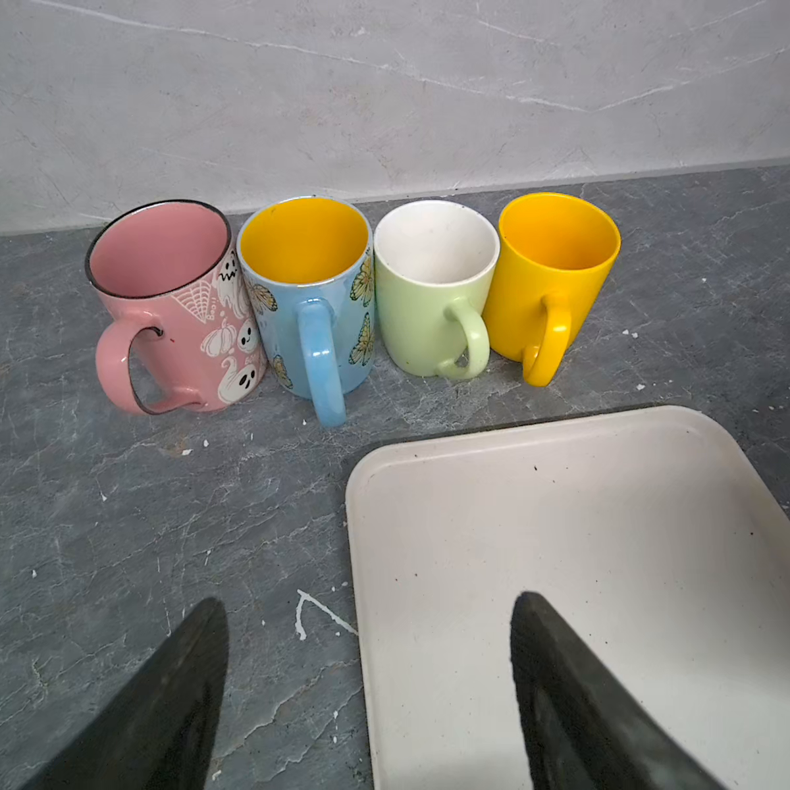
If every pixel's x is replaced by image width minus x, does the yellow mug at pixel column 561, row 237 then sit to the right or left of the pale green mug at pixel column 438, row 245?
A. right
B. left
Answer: B.
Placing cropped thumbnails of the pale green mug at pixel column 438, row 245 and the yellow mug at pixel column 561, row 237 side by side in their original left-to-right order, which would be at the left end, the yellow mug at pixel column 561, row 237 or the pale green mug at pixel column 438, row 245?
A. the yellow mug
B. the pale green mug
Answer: B.
